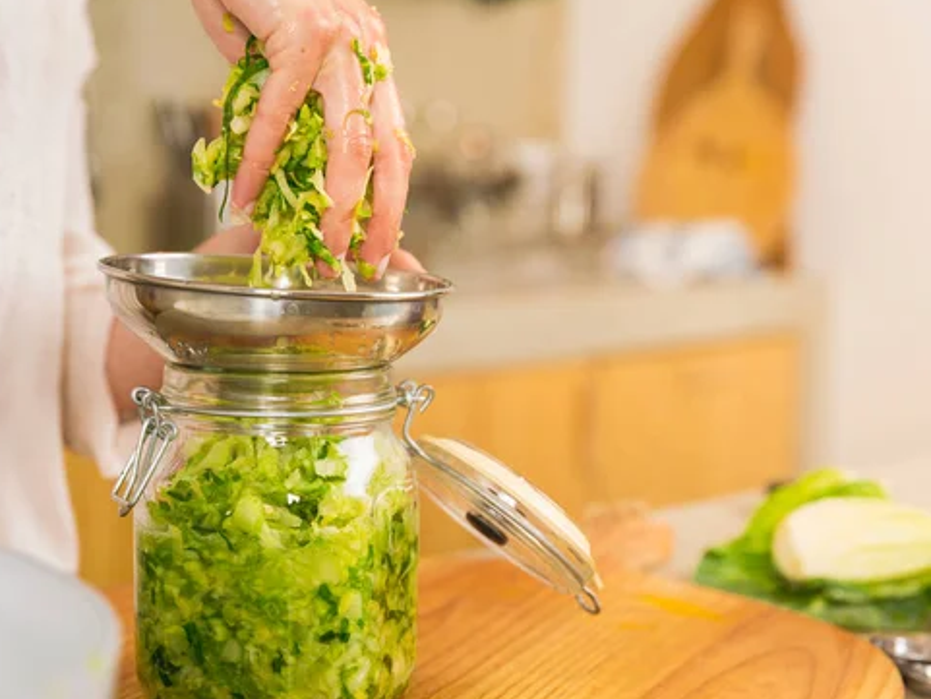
The distance between the lens and point (231, 529) is 83.7 centimetres.
The image puts the stainless steel funnel at (268, 316) at a depth of 81.0 centimetres.
The direct distance between the stainless steel funnel at (268, 316) and point (300, 334) works out to 1.5 centimetres.
Measured point to point, the glass lid at (504, 510) and point (252, 347) are 13.7 centimetres apart.
The actual distance between point (231, 529) and point (463, 678) is close to 15.2 centimetres.
The distance from the camera to point (252, 347) is 82.5 centimetres.
The camera is separated from the glass lid at (504, 510) by 89.8 centimetres.
